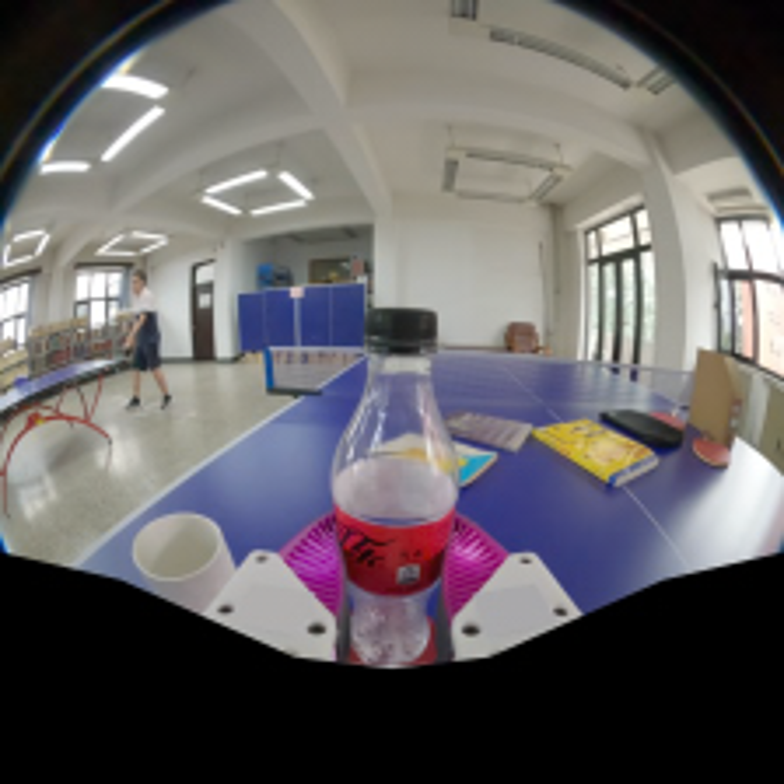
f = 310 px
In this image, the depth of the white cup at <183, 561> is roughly 20.3 centimeters.
